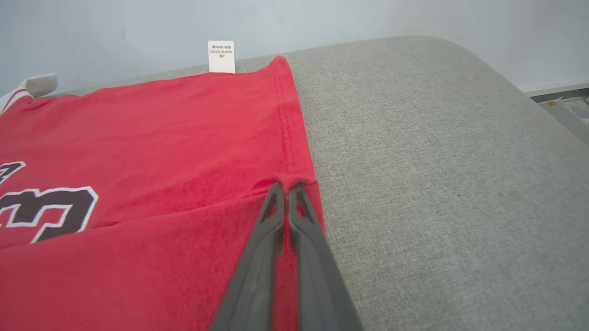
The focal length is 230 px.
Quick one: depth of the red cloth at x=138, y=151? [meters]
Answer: approximately 0.168 m
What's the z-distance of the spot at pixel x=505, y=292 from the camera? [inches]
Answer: approximately 4.4 in
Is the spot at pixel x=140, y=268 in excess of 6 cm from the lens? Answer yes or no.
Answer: yes
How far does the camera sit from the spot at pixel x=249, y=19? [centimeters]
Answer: approximately 35.5 cm
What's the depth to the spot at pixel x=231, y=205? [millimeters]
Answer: approximately 135 mm
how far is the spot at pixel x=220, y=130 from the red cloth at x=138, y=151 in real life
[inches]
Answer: approximately 2.5 in
